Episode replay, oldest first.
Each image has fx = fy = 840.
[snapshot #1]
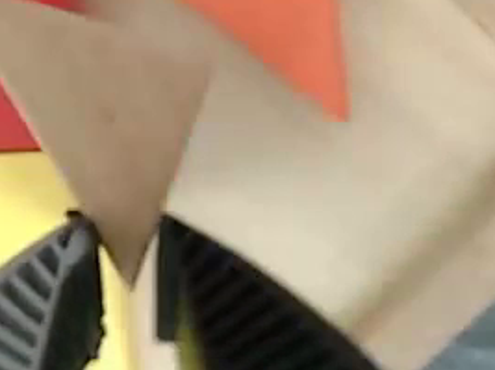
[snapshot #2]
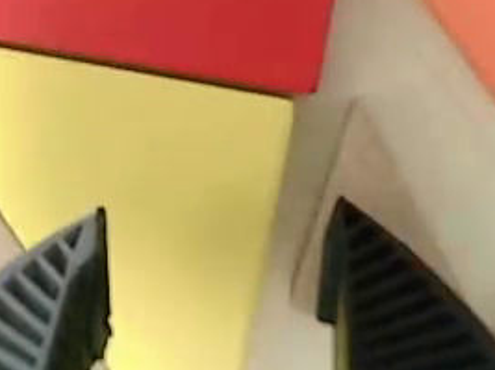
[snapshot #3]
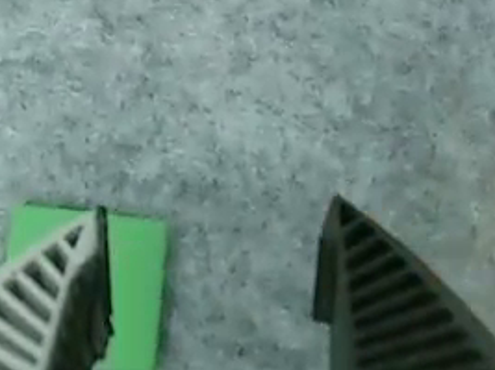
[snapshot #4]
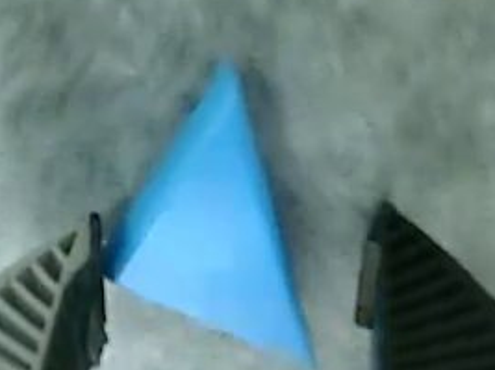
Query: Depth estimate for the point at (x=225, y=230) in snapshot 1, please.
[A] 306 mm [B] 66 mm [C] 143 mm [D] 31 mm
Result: [C] 143 mm
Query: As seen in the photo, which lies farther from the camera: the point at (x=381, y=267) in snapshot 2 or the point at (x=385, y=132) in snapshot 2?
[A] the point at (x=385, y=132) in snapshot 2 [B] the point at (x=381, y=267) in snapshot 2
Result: [A] the point at (x=385, y=132) in snapshot 2
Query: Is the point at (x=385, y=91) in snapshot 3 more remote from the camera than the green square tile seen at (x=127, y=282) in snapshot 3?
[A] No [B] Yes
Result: [B] Yes
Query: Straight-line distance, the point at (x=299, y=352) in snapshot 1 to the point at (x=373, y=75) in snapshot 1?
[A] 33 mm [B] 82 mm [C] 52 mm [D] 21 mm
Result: [C] 52 mm
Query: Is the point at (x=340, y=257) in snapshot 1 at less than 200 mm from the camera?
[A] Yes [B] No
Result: [A] Yes
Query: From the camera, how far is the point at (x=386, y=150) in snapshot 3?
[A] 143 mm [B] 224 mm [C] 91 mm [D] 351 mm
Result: [B] 224 mm
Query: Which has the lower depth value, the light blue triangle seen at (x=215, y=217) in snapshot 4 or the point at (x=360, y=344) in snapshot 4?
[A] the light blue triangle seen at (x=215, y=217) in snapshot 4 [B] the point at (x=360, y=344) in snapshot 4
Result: [A] the light blue triangle seen at (x=215, y=217) in snapshot 4
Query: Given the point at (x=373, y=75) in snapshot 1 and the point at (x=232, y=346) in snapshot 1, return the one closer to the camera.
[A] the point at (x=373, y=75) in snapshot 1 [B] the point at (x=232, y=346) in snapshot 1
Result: [B] the point at (x=232, y=346) in snapshot 1
